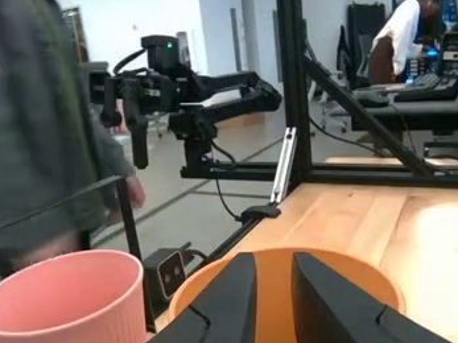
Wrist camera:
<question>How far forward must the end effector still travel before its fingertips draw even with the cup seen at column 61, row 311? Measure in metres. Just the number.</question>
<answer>0.111</answer>
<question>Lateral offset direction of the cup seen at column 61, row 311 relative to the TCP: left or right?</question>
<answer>left</answer>
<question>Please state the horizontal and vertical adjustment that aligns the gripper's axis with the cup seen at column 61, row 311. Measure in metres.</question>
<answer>left by 0.113, down by 0.093</answer>
